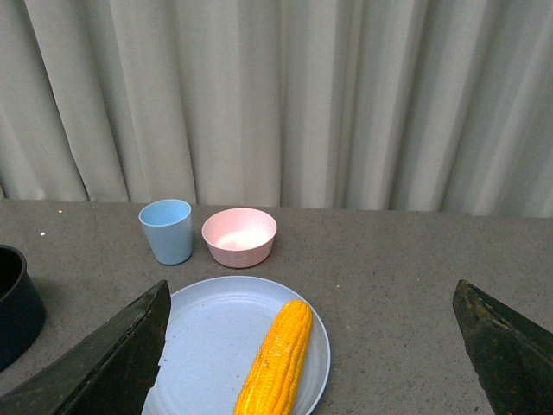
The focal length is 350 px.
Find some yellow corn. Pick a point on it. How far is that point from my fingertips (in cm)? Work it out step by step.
Where the fingertips would meet: at (303, 289), depth ≈ 10.0 cm
Yellow corn: at (270, 388), depth ≈ 31.6 cm
Ahead = object depth - fingertip depth = 31.6 - 10.0 = 21.6 cm
Right of the fingertips ≈ -1.4 cm
Down from the fingertips ≈ 14.1 cm
Distance = sqrt(ahead^2 + right^2 + down^2) = sqrt(21.6^2 + (-1.4)^2 + 14.1^2) = 25.8 cm
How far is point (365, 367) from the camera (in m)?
0.392
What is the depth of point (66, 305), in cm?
47.4
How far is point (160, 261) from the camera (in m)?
0.549
